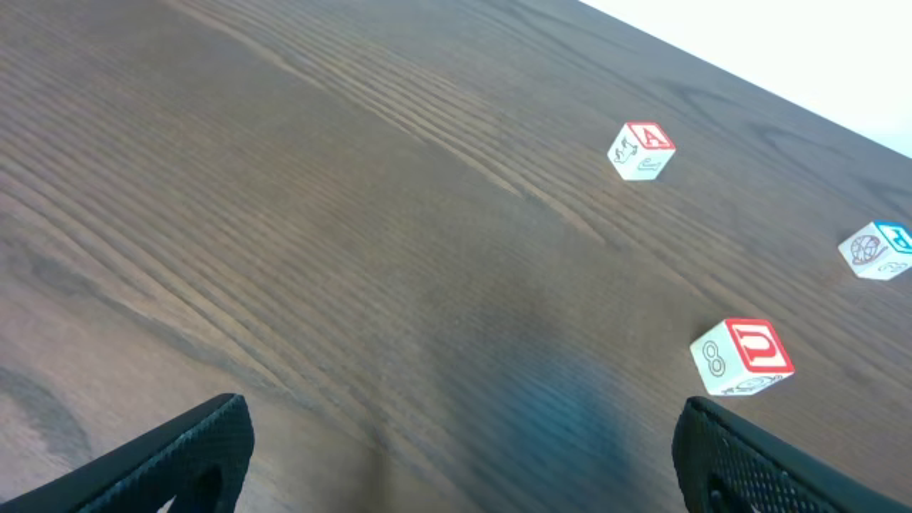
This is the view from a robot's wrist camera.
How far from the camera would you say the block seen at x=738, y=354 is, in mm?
231 mm

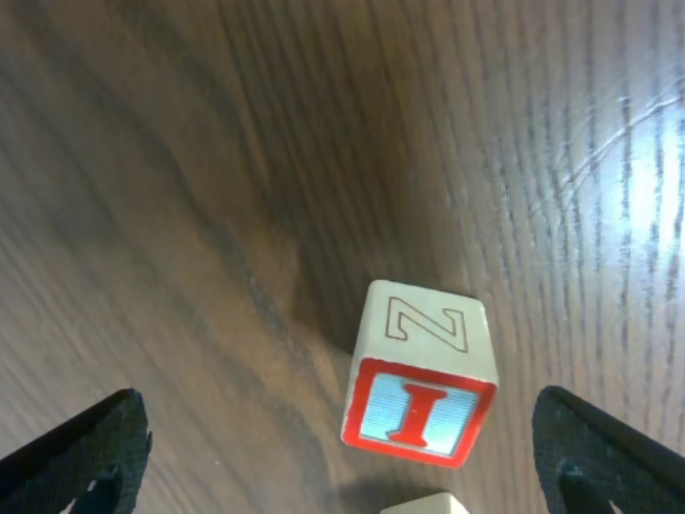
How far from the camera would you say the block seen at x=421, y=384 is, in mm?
98 mm

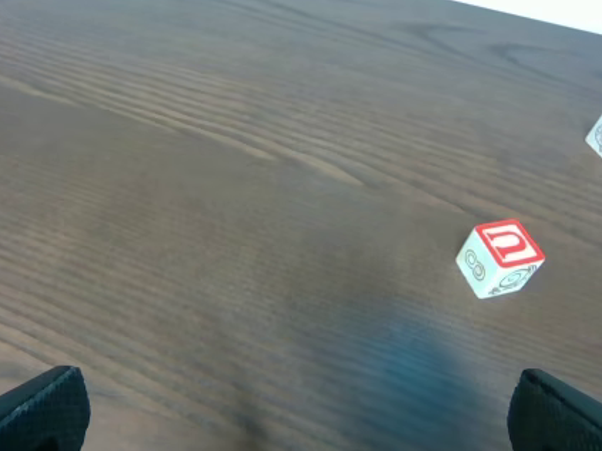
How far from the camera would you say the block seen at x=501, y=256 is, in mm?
249 mm

